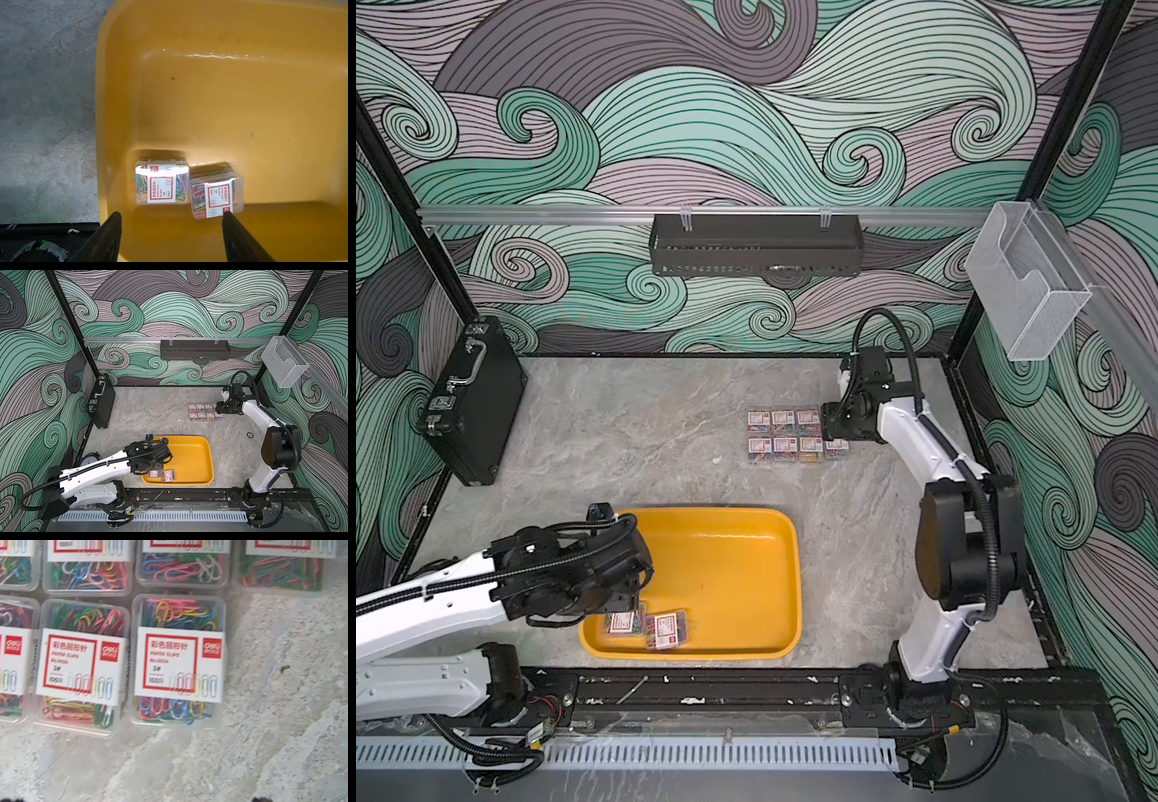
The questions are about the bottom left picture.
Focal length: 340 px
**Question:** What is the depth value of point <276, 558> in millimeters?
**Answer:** 191 millimetres.

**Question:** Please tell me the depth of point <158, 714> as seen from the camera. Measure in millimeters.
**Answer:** 203 millimetres.

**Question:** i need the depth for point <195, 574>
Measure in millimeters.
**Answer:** 191 millimetres.

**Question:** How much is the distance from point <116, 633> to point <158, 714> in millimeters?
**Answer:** 49 millimetres.

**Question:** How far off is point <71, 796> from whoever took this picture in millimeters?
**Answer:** 222 millimetres.

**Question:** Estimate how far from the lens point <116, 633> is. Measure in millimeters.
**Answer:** 193 millimetres.

